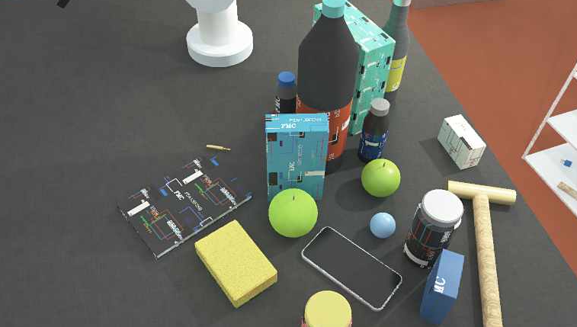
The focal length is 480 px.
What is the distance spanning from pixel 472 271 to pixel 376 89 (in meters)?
0.34

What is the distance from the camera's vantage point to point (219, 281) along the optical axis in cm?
67.8

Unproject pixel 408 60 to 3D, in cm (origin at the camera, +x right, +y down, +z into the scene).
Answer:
(26.4, -22.7, 105.5)

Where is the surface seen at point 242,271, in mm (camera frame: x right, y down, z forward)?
(-65, 153, 680)

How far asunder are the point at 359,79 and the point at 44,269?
1.868ft

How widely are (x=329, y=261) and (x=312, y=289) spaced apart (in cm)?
5.1

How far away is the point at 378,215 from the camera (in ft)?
2.44

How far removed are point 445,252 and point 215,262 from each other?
32.0cm

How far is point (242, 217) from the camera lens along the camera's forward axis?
780 mm

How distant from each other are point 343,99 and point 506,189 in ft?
1.06

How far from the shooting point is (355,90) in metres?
0.83

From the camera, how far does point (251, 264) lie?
0.69 m

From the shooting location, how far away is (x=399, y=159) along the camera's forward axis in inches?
34.12

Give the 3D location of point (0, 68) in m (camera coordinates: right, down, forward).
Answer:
(-0.599, -0.197, 1.012)

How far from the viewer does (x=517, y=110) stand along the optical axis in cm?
205.4

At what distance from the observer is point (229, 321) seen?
26.31 inches

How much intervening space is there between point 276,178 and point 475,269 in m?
0.33

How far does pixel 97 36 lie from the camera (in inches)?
42.94
